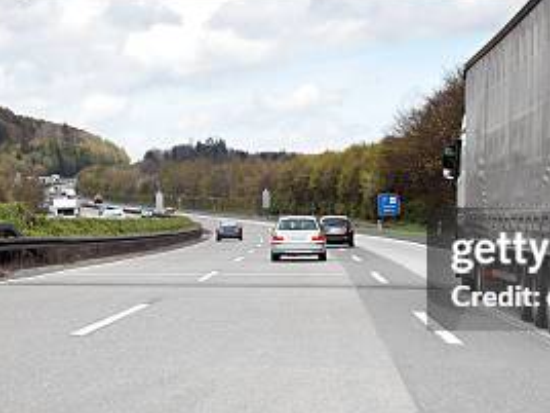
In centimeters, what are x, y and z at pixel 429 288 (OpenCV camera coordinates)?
(292, 154, 2429)

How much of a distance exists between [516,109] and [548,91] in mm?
2560

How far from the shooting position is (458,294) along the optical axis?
22.1 m

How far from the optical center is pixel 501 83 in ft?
59.7

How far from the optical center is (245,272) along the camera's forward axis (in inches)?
1204

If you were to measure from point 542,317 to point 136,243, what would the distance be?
32.3 meters

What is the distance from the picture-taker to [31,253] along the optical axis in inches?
1234

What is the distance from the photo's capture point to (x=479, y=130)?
2092cm

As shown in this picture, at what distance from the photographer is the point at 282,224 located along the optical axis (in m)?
39.1

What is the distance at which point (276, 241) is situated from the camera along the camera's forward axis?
38.7 metres

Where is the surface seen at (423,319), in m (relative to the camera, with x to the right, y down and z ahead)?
(1.92, 1.45, 16.68)

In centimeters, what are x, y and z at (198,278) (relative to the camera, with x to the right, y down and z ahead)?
(-161, 150, 2728)

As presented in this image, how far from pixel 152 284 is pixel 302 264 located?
12.7m

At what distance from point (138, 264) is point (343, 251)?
16.4m

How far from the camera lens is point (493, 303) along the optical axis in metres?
19.0

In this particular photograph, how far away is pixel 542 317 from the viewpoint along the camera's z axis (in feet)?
49.1
